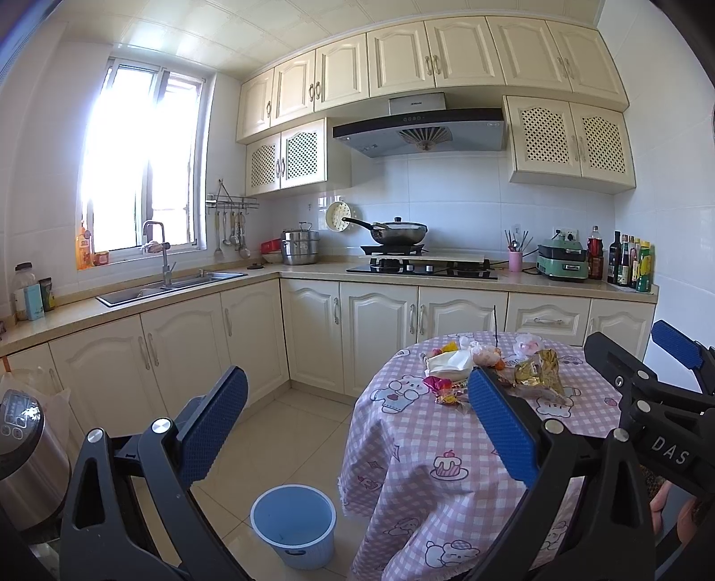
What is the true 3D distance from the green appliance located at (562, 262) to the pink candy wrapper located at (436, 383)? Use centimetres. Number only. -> 101.1
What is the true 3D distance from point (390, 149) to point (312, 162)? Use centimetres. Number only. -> 49.9
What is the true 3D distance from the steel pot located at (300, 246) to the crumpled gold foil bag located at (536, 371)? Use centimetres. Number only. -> 163.4
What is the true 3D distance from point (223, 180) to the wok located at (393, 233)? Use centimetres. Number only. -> 127.9
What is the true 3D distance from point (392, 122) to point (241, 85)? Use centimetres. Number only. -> 144.6
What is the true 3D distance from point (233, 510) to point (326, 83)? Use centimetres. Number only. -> 220.8
